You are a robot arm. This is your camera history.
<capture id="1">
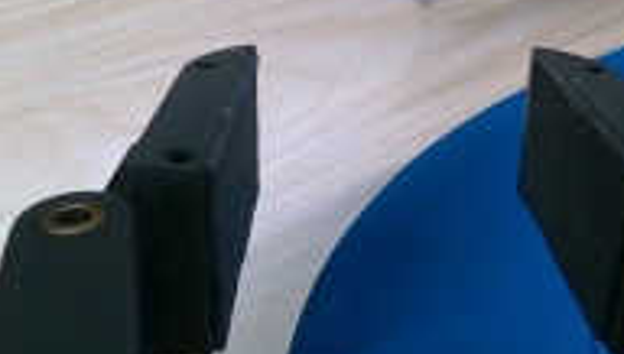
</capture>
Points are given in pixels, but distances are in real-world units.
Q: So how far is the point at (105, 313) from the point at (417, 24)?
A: 16.2 cm
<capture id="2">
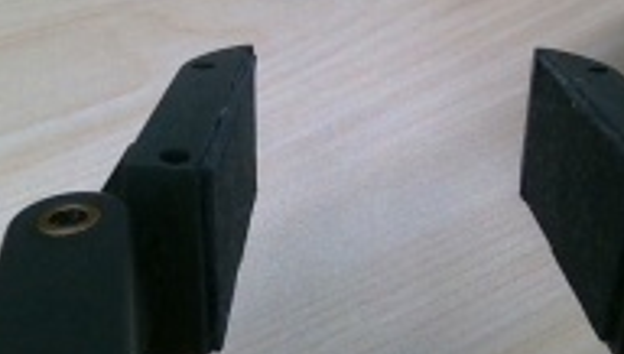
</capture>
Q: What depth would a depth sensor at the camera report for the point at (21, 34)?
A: 19.0 cm
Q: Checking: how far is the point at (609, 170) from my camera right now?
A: 8.0 cm
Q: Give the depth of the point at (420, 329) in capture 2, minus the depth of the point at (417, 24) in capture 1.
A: -5.5 cm
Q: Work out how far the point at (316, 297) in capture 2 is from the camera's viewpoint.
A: 15.5 cm
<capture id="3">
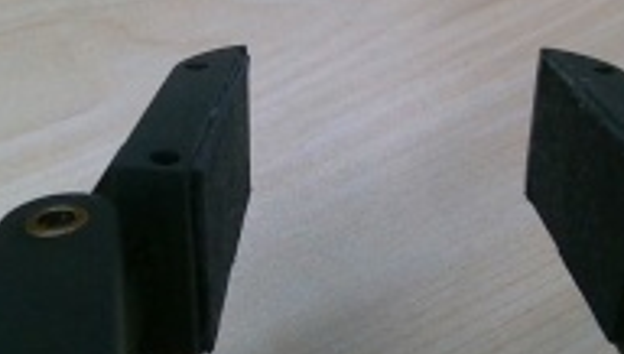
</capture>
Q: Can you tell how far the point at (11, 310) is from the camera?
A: 6.3 cm
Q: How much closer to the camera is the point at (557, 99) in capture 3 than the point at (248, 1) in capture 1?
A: 10.9 cm
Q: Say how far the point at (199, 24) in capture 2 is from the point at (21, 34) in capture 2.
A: 4.8 cm
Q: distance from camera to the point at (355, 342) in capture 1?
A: 12.9 cm
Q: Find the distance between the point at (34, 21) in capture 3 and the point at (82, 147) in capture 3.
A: 4.0 cm
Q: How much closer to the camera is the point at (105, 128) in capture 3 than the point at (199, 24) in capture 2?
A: 3.3 cm
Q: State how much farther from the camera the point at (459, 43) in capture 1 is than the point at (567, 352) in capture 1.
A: 6.4 cm
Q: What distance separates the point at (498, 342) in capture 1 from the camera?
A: 13.5 cm
